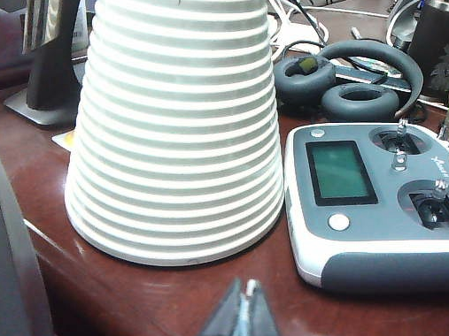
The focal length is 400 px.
I'd like the distance from the camera to the remote controller.
about 11.0 inches

How far is the fingertip position from the white ribbed cone?
about 6.3 inches

The remote controller - right of the hand or not? Yes or no?
yes

